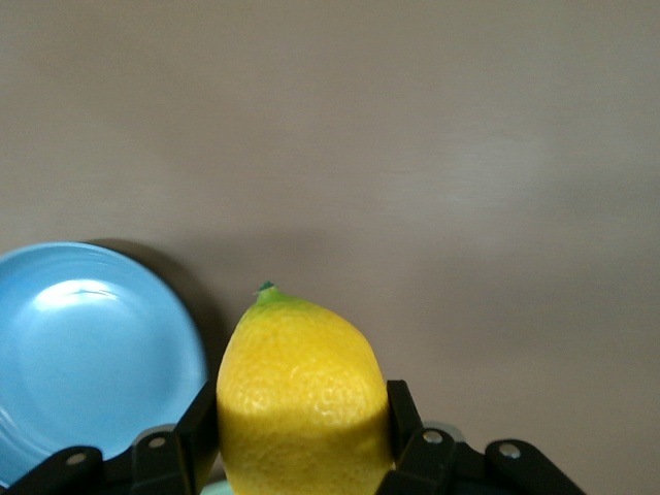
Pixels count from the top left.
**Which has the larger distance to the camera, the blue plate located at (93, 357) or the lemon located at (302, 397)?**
Checking the blue plate located at (93, 357) against the lemon located at (302, 397), the farther from the camera turns out to be the blue plate.

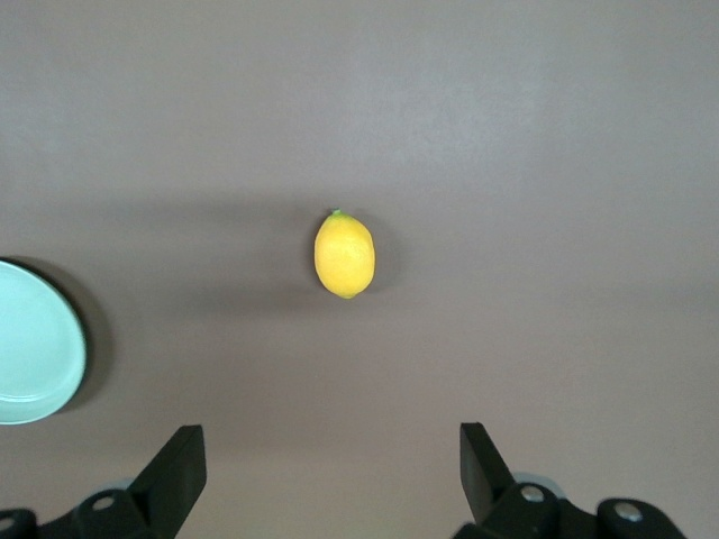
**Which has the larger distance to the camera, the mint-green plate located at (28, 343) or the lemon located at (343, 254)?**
Checking the mint-green plate located at (28, 343) against the lemon located at (343, 254), the farther from the camera turns out to be the mint-green plate.

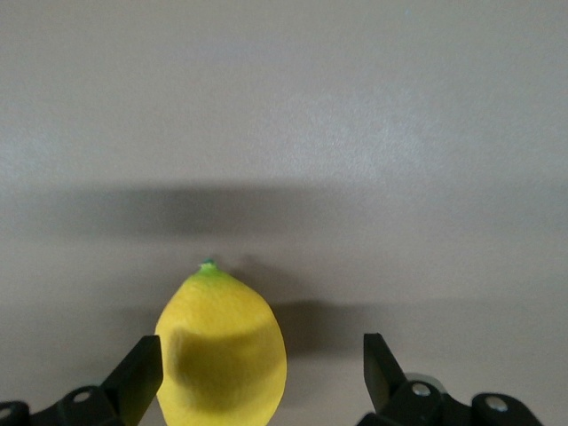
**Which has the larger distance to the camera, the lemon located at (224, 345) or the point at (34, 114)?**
Checking the lemon located at (224, 345) against the point at (34, 114), the farther from the camera turns out to be the point at (34, 114).

